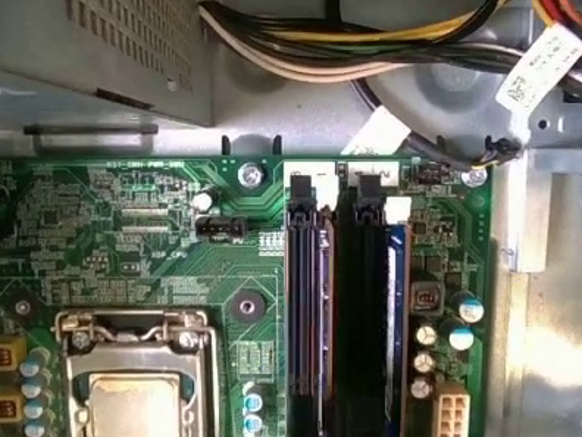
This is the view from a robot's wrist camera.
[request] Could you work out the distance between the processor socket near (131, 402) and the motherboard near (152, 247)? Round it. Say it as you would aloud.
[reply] two inches
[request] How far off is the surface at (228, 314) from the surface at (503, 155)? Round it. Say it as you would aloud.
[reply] four inches
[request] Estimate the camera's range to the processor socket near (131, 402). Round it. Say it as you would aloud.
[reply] eight inches
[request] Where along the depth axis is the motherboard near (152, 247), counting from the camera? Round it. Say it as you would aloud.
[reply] eight inches
